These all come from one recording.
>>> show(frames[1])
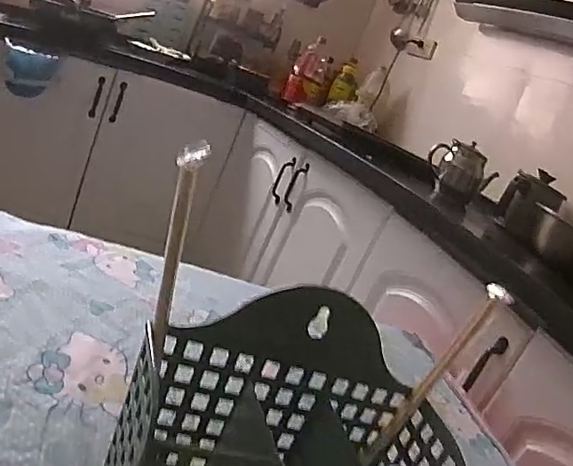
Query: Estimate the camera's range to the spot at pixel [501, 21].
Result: The camera is 4.9 feet from the spot at pixel [501, 21].
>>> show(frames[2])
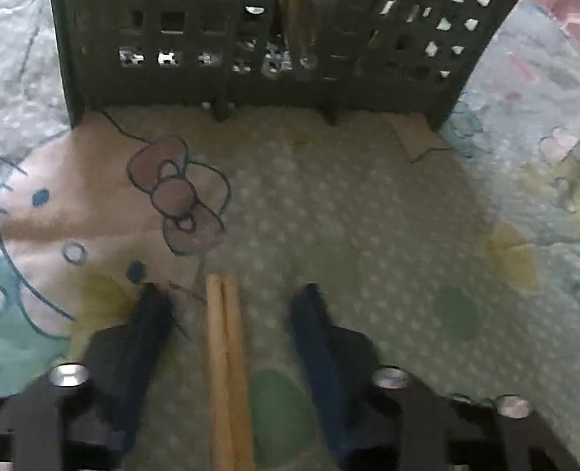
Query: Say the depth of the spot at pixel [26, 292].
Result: About 0.3 feet from the camera.
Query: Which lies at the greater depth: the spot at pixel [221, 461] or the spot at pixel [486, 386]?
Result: That's the spot at pixel [486, 386].
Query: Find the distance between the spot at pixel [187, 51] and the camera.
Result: It's 0.4 feet away.
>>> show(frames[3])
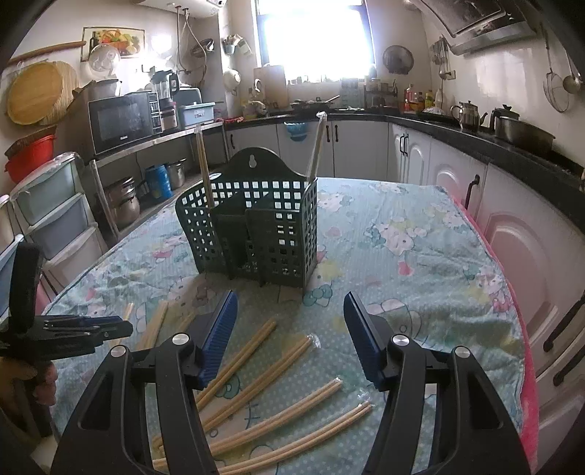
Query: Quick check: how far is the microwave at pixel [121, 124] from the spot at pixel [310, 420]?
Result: About 4.0 feet apart.
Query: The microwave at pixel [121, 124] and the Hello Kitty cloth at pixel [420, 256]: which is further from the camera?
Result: The microwave is more distant.
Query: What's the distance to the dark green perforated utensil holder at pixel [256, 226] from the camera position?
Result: Roughly 0.8 feet.
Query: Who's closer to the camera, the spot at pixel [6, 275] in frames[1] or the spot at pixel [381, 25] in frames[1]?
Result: It looks like the spot at pixel [6, 275] in frames[1] is nearer.
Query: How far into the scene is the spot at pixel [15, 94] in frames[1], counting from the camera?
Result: Its depth is about 4.4 feet.
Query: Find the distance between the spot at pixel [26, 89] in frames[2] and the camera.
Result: Close to 0.5 feet.
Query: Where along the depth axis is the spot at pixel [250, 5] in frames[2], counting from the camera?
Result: About 0.4 feet.
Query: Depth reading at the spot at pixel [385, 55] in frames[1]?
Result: 6.8 feet.
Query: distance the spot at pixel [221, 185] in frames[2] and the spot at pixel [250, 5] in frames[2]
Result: 0.2 feet
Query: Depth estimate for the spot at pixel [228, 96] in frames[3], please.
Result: 5.6 feet, roughly.
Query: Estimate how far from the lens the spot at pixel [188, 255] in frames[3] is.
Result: Somewhere near 1.2 feet.
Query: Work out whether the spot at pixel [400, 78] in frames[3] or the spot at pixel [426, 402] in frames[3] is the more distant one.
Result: The more distant is the spot at pixel [400, 78] in frames[3].
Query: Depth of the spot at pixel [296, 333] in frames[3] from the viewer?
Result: I'd estimate 0.7 feet.
